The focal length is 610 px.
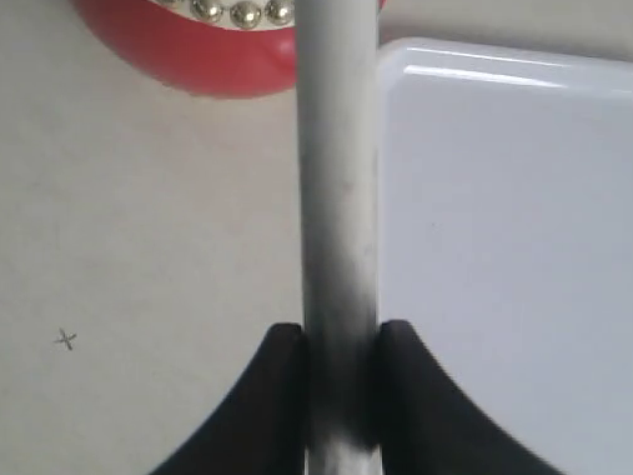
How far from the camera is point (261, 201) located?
291 millimetres

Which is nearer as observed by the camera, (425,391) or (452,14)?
(425,391)

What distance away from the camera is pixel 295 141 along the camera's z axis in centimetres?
29.6

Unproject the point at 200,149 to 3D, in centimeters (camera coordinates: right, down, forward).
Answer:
(-5.4, -4.1, 28.6)

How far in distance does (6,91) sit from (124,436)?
15.8 cm

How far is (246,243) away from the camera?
289mm

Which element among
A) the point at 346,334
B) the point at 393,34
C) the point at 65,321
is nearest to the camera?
the point at 346,334

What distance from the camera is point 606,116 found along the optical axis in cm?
33.4

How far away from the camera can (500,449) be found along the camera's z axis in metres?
0.076

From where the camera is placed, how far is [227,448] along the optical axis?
0.257 ft

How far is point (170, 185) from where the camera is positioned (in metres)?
0.283

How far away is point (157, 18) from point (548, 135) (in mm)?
217

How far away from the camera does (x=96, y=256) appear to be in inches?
10.81

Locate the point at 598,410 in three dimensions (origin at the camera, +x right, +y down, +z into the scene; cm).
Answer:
(14.5, 8.8, 32.2)

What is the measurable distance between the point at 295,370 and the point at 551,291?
0.834 feet

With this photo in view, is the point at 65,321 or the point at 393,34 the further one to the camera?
the point at 393,34

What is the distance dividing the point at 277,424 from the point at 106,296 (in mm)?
209

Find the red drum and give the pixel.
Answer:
[182,41]
